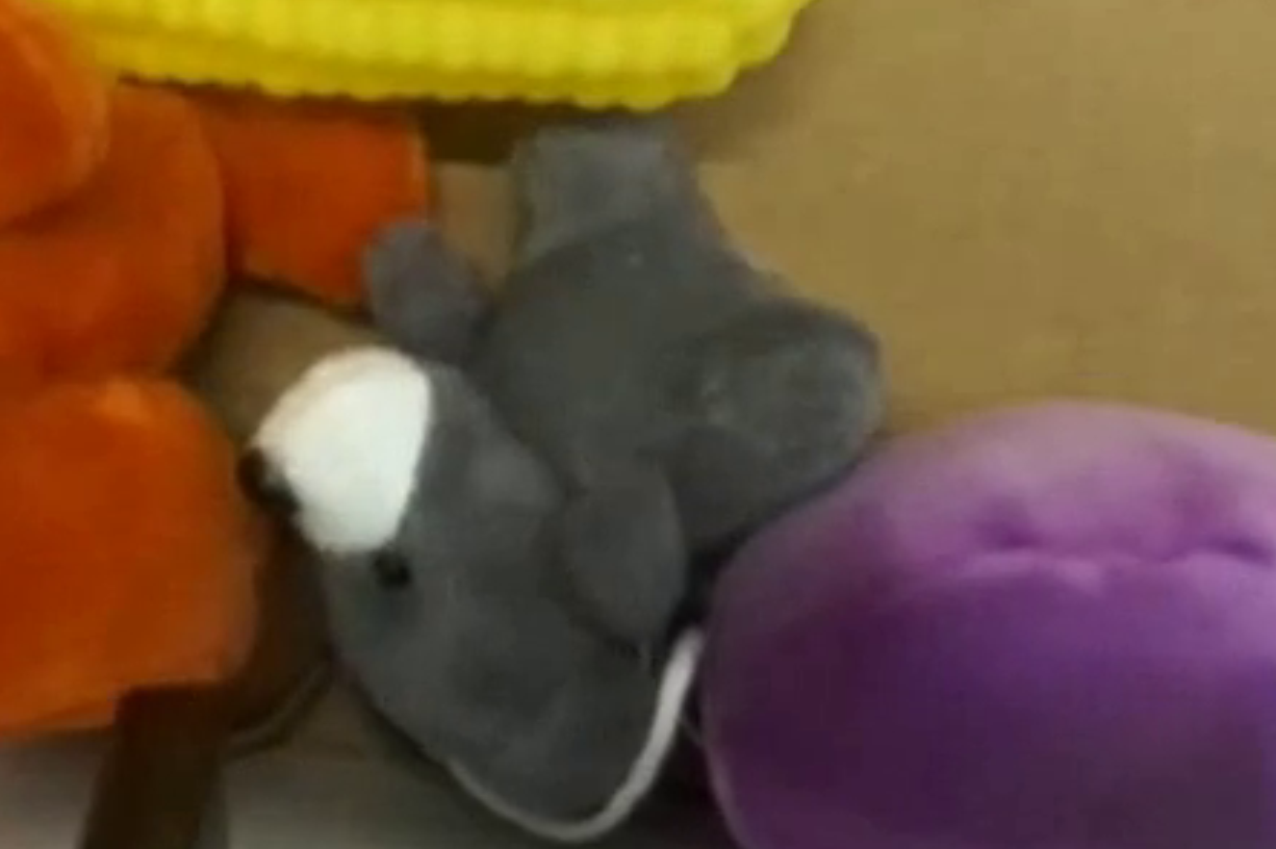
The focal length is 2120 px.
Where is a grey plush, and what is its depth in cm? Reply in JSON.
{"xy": [503, 515], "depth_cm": 20.6}
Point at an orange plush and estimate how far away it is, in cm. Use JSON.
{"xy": [47, 483], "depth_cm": 20.2}
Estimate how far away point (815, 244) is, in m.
0.229
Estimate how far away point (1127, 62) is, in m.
0.220
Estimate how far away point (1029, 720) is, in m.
0.179
